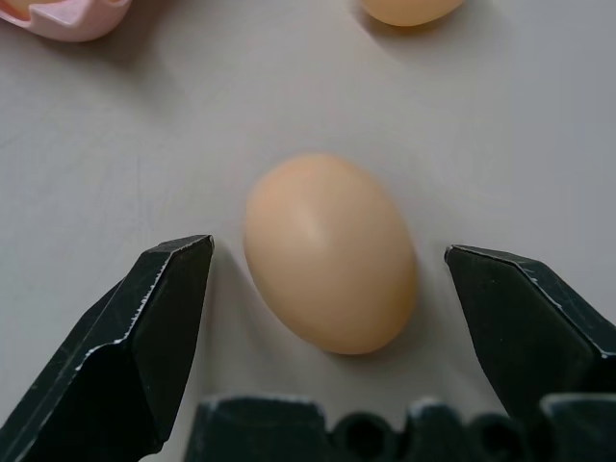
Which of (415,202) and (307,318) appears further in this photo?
(415,202)

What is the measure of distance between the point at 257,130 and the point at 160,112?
30 mm

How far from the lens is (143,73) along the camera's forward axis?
0.388 ft

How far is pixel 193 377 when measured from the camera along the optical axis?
0.093 meters

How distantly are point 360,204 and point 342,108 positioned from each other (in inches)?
1.99

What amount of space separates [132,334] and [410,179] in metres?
0.090

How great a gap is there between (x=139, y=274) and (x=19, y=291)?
0.175ft

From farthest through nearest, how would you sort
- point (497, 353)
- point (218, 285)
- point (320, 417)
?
point (218, 285) > point (497, 353) > point (320, 417)

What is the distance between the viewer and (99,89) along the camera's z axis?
11.5cm

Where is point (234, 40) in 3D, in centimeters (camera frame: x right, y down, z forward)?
(-2.2, -6.2, 12.5)

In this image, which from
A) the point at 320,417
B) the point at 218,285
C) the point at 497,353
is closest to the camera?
the point at 320,417

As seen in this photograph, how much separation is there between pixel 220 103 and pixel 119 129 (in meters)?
0.031

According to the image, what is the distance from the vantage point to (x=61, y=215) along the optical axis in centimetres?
10.5

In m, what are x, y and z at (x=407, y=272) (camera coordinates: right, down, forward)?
(0.024, 0.010, 0.087)

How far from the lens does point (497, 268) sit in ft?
0.256

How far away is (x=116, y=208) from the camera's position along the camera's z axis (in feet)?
0.350

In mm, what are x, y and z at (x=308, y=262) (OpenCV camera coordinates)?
(1, 7, 79)

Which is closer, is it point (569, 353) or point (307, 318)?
point (569, 353)

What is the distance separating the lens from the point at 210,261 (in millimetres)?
99

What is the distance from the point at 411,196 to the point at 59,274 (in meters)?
0.101

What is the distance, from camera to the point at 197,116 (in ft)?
0.382

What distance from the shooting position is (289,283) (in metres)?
0.081

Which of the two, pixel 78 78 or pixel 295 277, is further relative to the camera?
pixel 78 78
